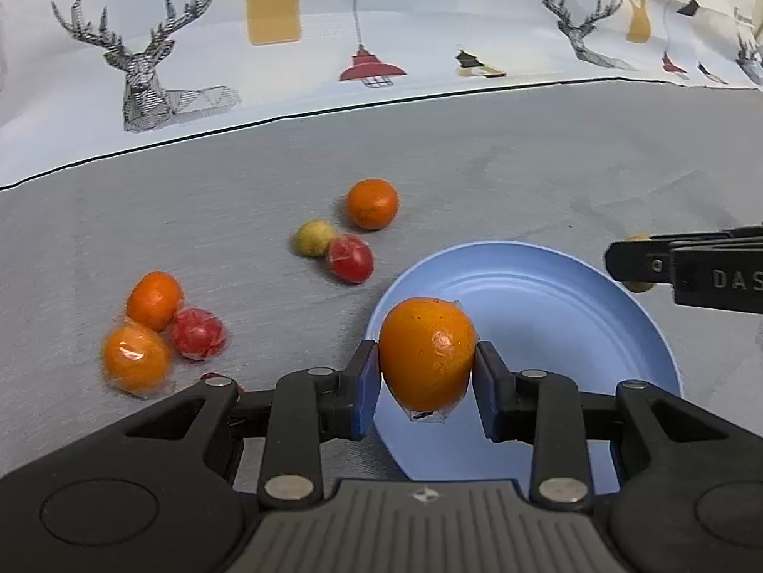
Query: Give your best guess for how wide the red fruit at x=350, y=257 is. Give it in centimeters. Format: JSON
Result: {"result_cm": 3.3}
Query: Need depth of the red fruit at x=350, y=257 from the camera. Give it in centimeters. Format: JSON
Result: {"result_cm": 30.2}
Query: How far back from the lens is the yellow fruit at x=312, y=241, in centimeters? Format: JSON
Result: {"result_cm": 31.3}
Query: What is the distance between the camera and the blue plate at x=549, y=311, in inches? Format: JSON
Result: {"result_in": 12.3}
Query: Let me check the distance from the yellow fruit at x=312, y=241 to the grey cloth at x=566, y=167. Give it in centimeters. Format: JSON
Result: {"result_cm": 26.7}
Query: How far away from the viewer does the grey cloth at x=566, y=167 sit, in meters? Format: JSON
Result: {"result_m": 0.450}
